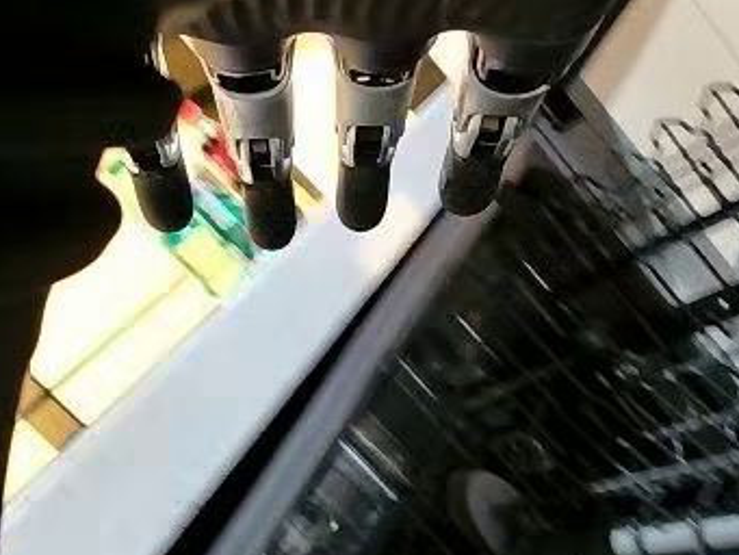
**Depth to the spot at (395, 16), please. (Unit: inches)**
3.2in

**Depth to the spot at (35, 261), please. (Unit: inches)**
2.1in

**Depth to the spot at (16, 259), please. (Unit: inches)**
2.1in

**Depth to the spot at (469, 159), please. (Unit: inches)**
7.0in

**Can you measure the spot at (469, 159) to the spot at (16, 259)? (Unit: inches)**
5.4in

